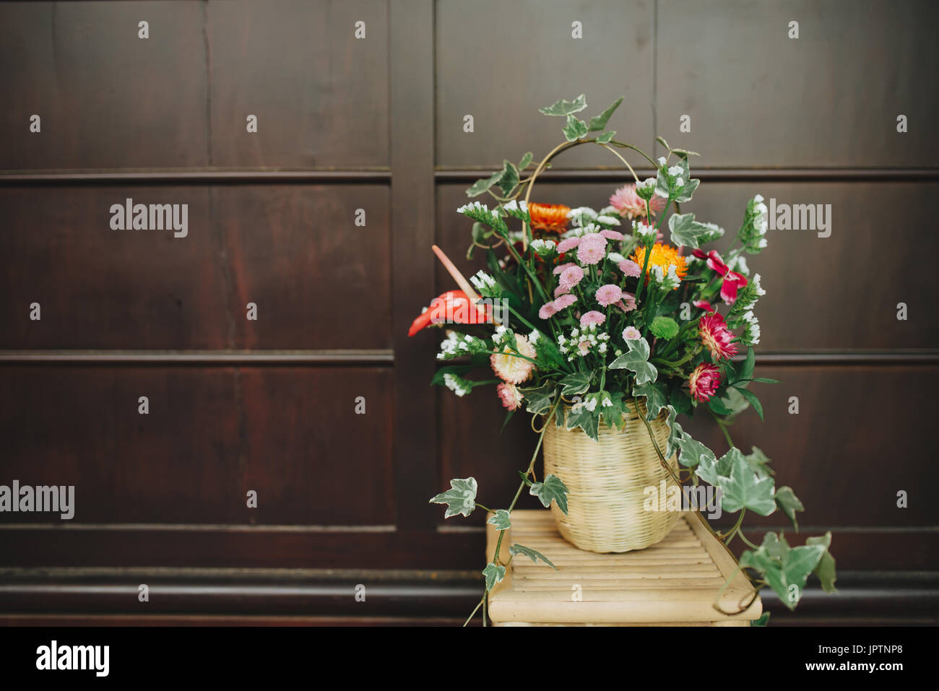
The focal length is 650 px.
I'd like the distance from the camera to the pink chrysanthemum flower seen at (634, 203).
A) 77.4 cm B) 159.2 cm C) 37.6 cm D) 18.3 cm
A)
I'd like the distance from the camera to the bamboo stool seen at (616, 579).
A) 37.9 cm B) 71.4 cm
B)
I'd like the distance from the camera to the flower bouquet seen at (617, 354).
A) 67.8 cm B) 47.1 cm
A)
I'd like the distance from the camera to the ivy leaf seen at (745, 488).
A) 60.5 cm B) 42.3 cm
A)
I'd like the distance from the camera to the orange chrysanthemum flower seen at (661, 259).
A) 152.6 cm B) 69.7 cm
B)
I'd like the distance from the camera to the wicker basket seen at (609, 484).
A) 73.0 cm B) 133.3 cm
A)
